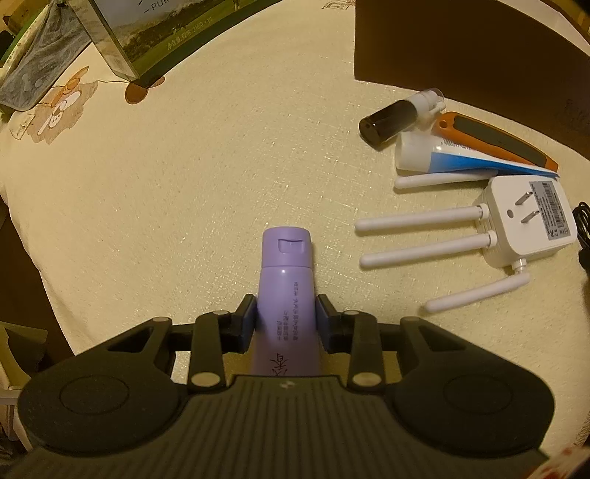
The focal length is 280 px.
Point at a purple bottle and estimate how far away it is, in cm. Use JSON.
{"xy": [285, 343], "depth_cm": 12.6}
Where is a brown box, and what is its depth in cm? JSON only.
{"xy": [490, 57], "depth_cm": 14.6}
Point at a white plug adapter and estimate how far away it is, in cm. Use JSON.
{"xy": [521, 196], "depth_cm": 13.6}
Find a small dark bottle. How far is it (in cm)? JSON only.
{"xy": [379, 127], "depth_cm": 18.4}
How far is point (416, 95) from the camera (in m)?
0.19
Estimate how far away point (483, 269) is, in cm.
15.6
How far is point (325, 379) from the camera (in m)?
0.06
